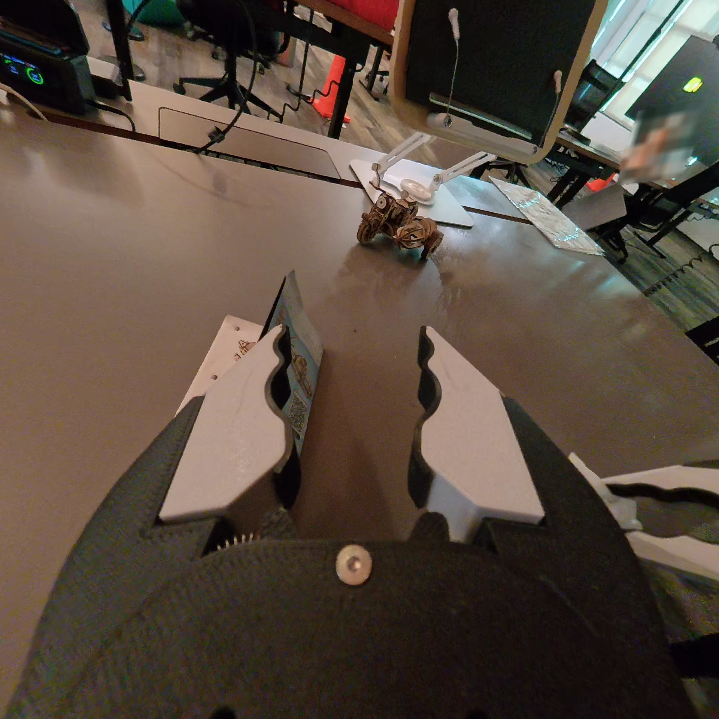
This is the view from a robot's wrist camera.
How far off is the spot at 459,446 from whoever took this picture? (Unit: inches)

3.0

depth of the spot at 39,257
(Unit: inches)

9.3

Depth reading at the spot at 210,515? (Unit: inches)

2.4

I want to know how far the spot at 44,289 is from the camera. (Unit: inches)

8.8

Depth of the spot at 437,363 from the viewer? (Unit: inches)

4.2

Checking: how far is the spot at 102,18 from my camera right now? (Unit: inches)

87.3

